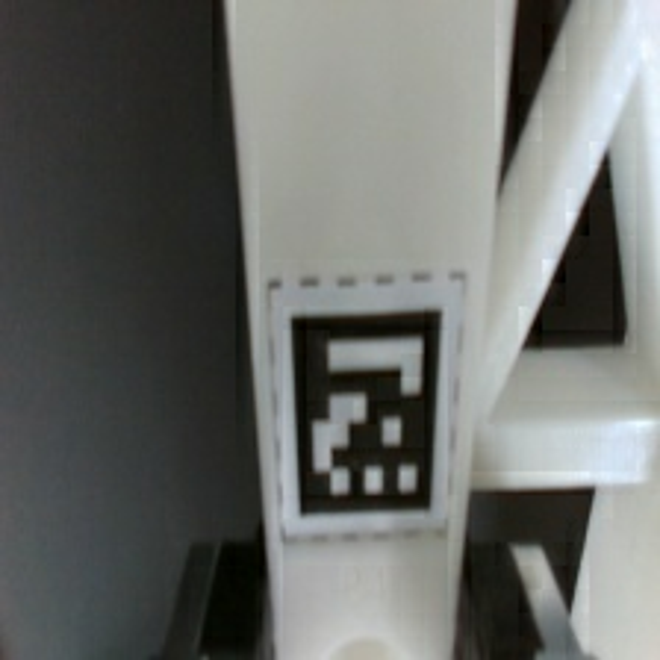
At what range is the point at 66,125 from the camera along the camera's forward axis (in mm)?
86

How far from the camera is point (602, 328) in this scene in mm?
100

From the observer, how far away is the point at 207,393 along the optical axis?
0.339 ft

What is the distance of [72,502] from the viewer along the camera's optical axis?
0.368ft

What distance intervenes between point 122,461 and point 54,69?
0.050 meters

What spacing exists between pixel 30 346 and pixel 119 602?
0.045m

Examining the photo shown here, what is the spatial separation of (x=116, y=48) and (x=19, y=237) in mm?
32

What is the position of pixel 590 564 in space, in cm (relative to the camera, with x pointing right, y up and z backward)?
(6.5, -3.4, -11.9)

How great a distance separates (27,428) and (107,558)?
26 mm

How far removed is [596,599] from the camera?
12.2 centimetres

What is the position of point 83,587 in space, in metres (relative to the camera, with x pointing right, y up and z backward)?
(-0.065, -0.038, -0.120)

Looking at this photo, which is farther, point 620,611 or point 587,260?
point 620,611

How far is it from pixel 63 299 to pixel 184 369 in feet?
0.083

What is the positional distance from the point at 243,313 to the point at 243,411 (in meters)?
0.014

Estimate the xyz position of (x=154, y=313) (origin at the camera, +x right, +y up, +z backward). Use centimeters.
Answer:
(-3.8, 0.1, -9.7)

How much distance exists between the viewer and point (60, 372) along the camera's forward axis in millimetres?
102

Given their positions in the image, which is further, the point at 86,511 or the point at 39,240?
the point at 86,511

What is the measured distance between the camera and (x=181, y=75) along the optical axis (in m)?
0.084

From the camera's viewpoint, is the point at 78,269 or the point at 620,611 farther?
the point at 620,611

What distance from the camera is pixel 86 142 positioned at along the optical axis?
0.286 ft

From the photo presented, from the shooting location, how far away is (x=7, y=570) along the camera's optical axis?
0.118m
